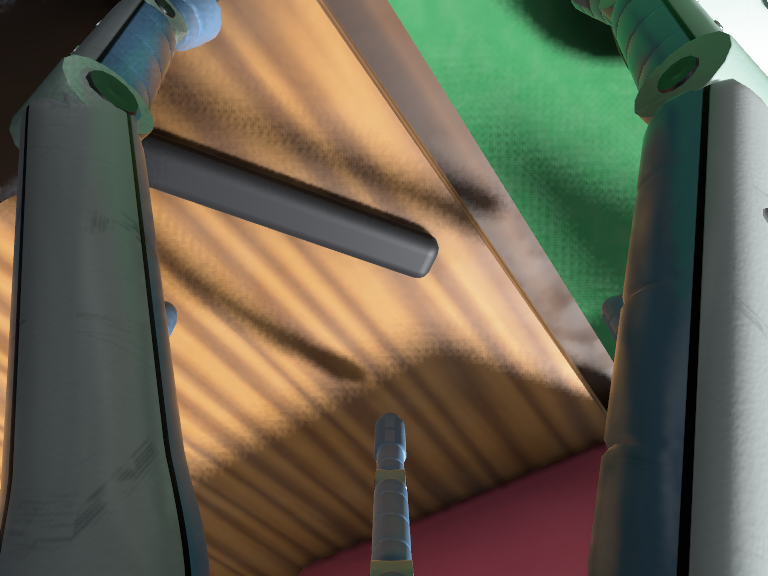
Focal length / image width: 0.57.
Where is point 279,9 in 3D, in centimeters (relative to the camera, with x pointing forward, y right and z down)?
(15.6, -3.6, -9.6)

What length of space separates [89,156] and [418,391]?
217 millimetres

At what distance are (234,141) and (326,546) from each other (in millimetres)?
298

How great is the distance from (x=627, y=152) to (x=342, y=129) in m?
0.941

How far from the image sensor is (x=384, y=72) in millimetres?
193

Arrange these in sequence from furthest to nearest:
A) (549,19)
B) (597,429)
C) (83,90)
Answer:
(549,19)
(597,429)
(83,90)

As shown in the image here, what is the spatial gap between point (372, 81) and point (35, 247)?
143 mm

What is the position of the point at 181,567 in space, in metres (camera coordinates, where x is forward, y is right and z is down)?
(0.038, -0.017, 0.024)

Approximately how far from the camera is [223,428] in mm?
269

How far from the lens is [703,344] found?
4.2 cm

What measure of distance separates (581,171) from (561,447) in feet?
2.682

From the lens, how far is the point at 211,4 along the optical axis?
125 millimetres

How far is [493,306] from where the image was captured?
8.72 inches

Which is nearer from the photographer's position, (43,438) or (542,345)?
(43,438)

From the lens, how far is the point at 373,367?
0.243 meters

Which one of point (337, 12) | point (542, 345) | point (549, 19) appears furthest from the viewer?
point (549, 19)

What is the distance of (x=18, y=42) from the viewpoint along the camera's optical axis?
0.086m

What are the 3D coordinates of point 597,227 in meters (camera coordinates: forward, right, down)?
(1.020, 0.484, -0.137)

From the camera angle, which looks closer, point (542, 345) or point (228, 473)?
point (542, 345)

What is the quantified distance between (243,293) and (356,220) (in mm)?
73

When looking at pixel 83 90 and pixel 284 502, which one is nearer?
pixel 83 90

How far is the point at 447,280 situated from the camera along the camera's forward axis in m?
0.214

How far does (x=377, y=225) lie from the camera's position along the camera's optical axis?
0.607 feet
